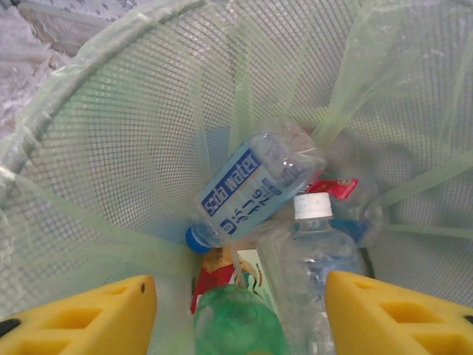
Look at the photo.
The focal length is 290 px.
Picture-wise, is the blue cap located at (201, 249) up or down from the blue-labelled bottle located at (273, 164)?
down
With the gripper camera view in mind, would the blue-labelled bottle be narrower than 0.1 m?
yes
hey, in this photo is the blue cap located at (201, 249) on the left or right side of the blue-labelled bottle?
left
